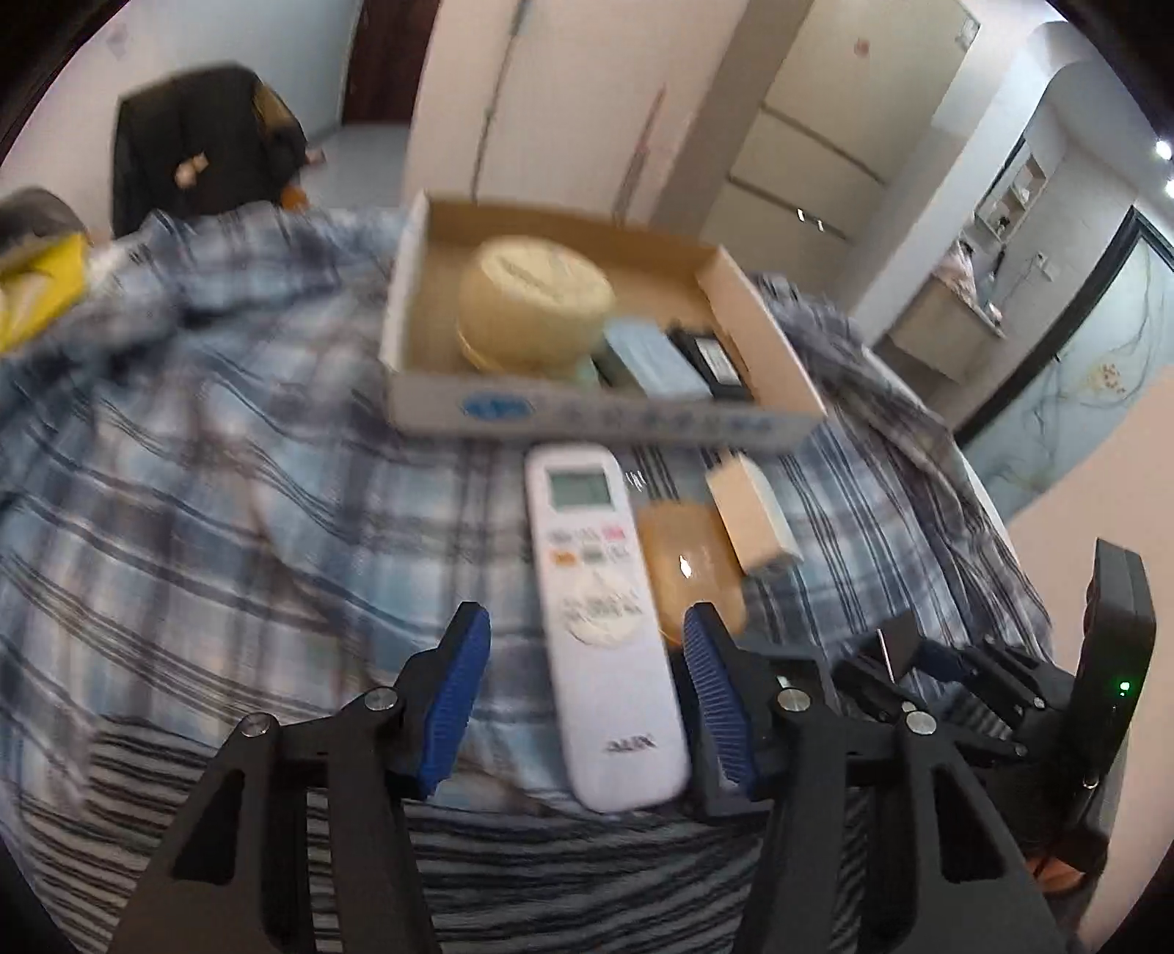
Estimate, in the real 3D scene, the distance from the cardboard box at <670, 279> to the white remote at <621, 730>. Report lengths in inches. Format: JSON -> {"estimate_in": 13.1}
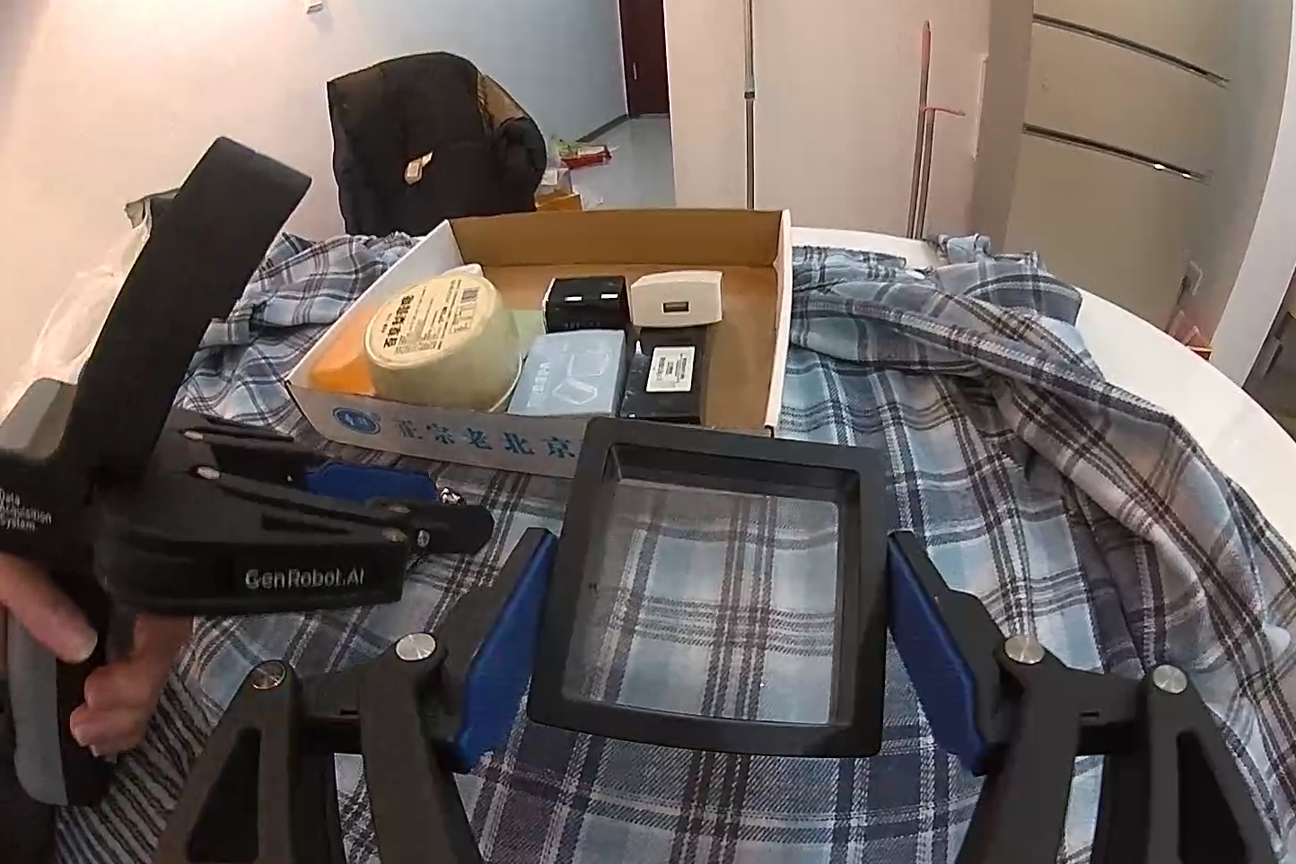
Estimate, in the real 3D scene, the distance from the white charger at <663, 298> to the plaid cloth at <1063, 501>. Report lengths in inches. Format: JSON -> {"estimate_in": 8.1}
